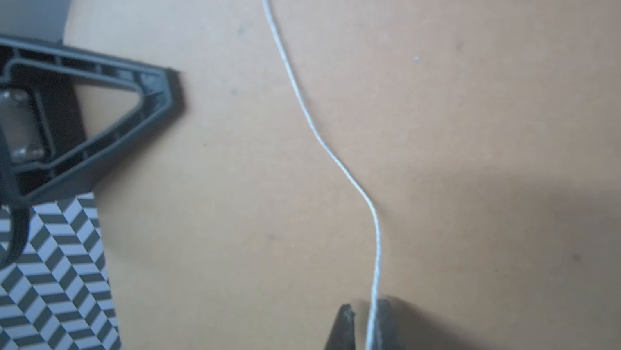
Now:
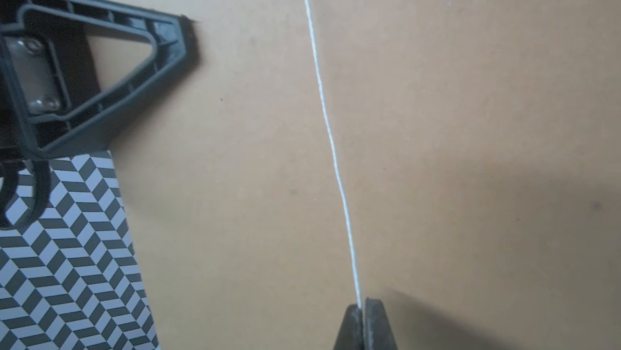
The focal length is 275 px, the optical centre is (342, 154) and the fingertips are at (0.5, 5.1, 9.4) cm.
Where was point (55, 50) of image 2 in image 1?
[41, 100]
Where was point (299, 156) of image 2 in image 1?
[277, 202]
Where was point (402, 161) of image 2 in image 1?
[381, 205]
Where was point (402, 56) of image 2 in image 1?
[374, 107]
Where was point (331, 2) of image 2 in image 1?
[306, 56]
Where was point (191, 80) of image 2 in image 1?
[175, 127]
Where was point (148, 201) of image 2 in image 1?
[129, 243]
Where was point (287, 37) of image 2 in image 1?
[266, 87]
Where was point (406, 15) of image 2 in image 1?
[376, 72]
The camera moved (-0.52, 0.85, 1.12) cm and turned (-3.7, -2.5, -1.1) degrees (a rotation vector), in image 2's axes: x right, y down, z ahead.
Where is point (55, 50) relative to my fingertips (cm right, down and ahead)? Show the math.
Match in image 1: (41, 100)
Lens distortion: small, but non-square pixels can throw off triangulation
Estimated depth ≈ 11.1 cm
Right of the camera ≈ -11.7 cm
Down from the camera ≈ -3.9 cm
From the fingertips = (right, down, depth) - fingertips = (-11.7, -3.9, 11.1) - (0.5, 5.1, 9.4) = (-12.2, -9.0, 1.7) cm
Between the fingers? no
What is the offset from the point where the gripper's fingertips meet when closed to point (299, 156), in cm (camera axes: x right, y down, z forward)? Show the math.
Match in image 1: (277, 202)
Lens distortion: small, but non-square pixels can throw off triangulation
Estimated depth ≈ 10.3 cm
Right of the camera = (x - centre x) * depth / focal length = (299 - 342) * 10.3 / 275 = -1.6 cm
Down from the camera = (y - centre y) * depth / focal length = (156 - 154) * 10.3 / 275 = 0.1 cm
From the fingertips = (right, down, depth) - fingertips = (-1.6, 0.1, 10.3) - (0.5, 5.1, 9.4) = (-2.1, -5.0, 0.9) cm
Between the fingers? no
